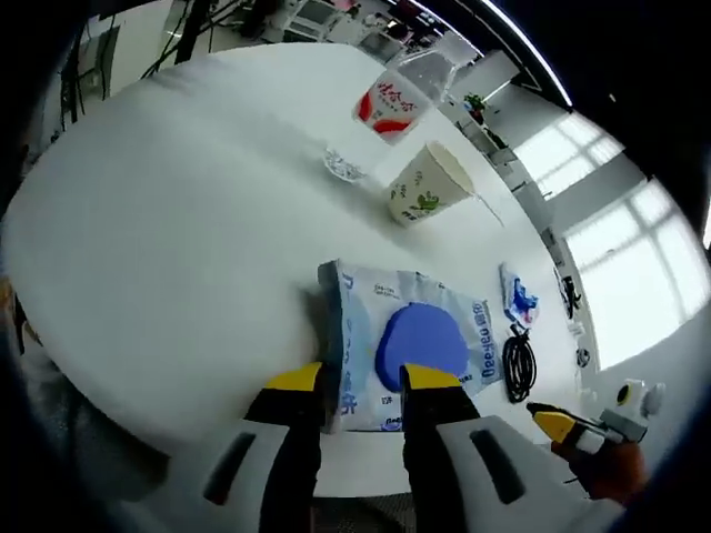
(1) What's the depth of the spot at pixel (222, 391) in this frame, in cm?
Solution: Approximately 9.9cm.
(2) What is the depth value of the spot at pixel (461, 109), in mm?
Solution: Approximately 2452mm.
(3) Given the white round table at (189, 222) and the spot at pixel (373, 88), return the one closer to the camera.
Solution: The white round table at (189, 222).
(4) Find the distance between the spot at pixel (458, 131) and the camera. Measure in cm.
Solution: Approximately 82.6cm.
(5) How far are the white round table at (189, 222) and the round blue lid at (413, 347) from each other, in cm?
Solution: Approximately 17.7cm.
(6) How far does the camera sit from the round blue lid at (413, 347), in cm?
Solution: Approximately 15.5cm.
